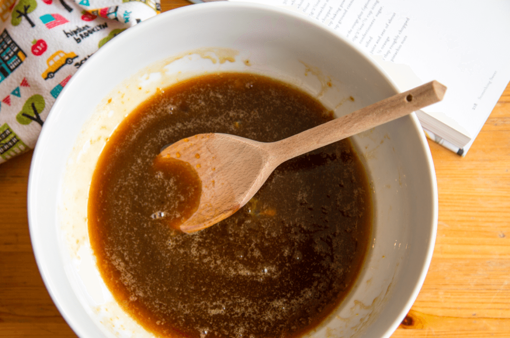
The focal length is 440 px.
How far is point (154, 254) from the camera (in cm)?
37.4
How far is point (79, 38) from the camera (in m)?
0.371
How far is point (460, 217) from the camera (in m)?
0.386
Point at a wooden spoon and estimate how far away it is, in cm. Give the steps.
Position in the image: (259, 160)
Endpoints: (180, 226), (445, 87)
Span in pixels = √((445 - 180)² + (226 - 87)²) = 299 px
True span ≈ 24.7 cm
Distance = focal length × true span / span in pixels = 440 × 24.7 / 299 = 36.3 cm
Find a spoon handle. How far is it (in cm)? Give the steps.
Position in the image: (358, 122)
Endpoints: (274, 154), (446, 88)
Span in pixels = √((446 - 274)² + (154 - 88)²) = 184 px
True span ≈ 13.5 cm
Distance = focal length × true span / span in pixels = 440 × 13.5 / 184 = 32.3 cm
